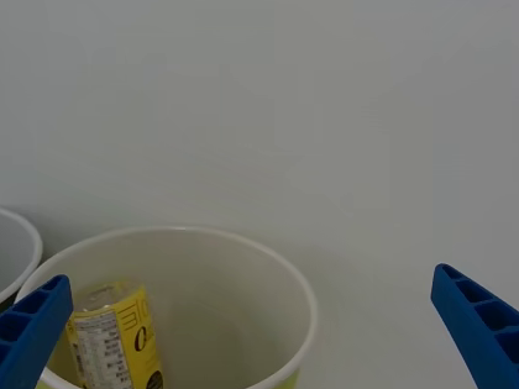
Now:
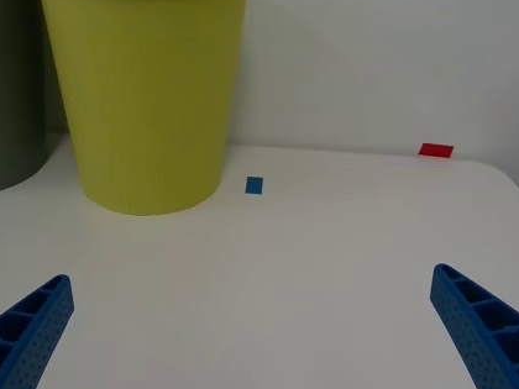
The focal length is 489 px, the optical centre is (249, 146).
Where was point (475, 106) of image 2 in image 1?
out of view
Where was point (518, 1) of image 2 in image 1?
out of view
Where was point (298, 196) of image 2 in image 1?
out of view
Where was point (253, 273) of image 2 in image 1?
out of view
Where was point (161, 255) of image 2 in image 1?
out of view
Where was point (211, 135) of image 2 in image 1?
out of view
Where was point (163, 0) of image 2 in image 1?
out of view
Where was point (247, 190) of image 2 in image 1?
out of view
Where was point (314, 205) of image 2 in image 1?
out of view
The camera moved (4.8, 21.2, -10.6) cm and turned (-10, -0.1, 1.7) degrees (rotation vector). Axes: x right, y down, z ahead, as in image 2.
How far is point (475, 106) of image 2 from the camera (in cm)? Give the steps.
Match in image 1: out of view, so can't triangulate
Estimated depth: about 63.0 cm
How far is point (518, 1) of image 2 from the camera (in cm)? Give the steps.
Match in image 1: out of view, so can't triangulate
Estimated depth: about 56.7 cm
